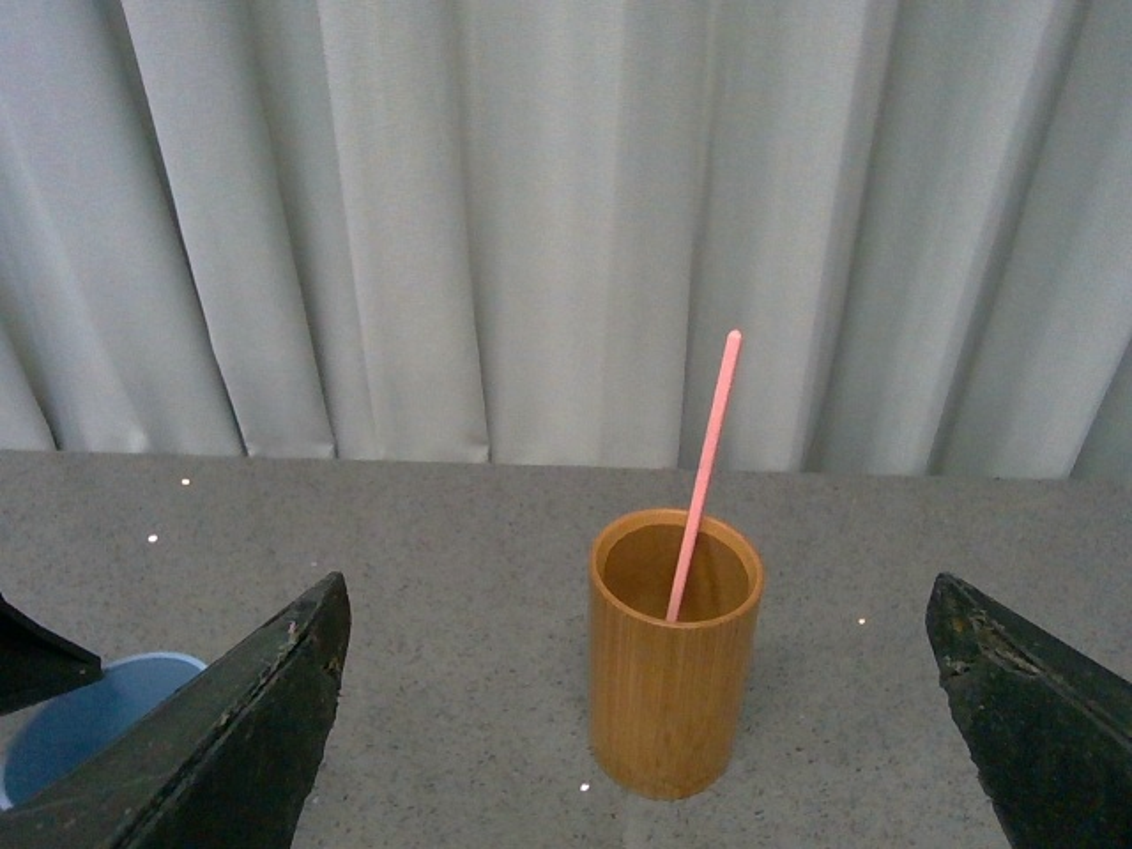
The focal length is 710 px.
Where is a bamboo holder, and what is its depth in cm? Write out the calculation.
Position in the image: (671, 688)
Opposite edges: (591, 654), (749, 654)
Apparent size = 749 − 591 = 158 px
Physical size ≈ 7.4 cm
Distance = focal length × physical size ÷ apparent size = 710 × 7.4 ÷ 158 = 33.3 cm
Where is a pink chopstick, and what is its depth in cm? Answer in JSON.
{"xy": [704, 478], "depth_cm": 35.1}
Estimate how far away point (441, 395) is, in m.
0.601
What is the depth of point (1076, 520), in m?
0.565
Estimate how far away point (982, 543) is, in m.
0.542
